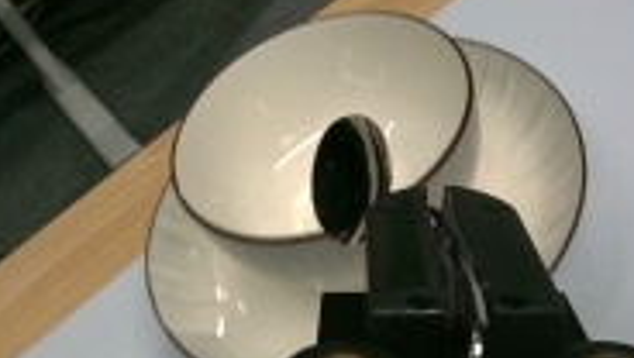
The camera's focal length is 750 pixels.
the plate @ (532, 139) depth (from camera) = 30 centimetres
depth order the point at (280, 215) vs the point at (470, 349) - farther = The point at (280, 215)
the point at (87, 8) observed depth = 197 centimetres
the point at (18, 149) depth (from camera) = 165 centimetres
